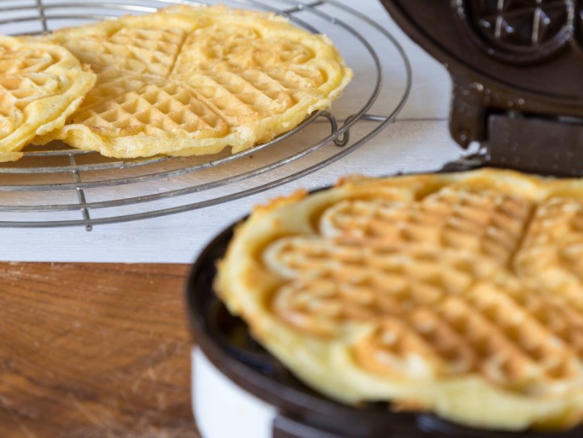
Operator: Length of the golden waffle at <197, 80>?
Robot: 15.5 cm
